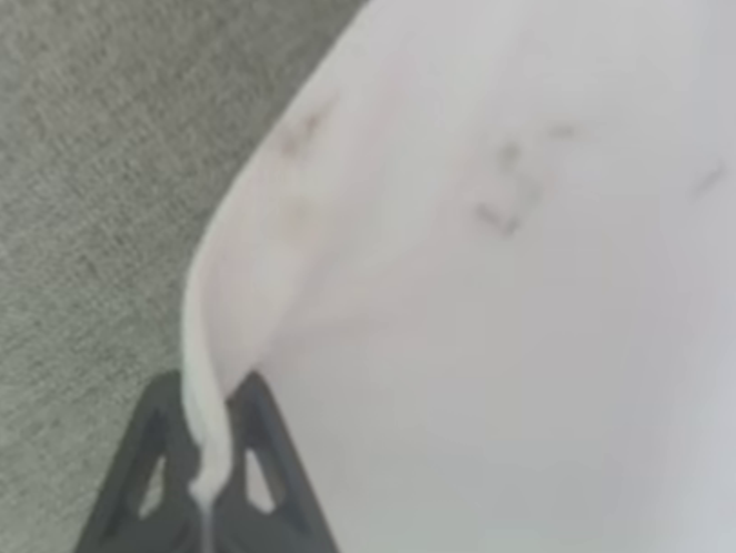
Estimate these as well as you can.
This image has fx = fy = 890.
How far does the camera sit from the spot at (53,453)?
approximately 0.125 m
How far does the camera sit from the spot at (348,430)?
approximately 0.121 m
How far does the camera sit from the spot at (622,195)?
approximately 0.116 m
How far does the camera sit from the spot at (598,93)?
approximately 0.114 m
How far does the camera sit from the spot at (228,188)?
approximately 0.117 m
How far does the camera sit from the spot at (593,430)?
approximately 0.121 m
